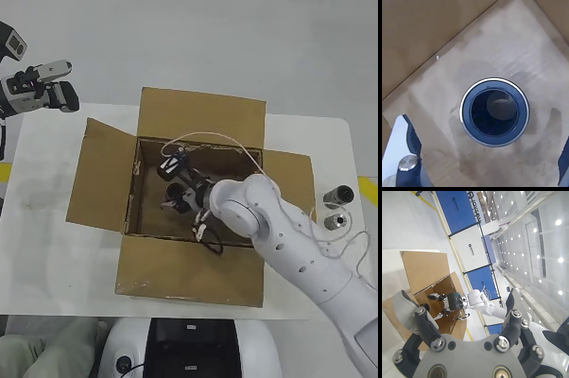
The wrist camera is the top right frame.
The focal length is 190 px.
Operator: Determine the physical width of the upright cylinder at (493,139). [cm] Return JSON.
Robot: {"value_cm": 5.1}
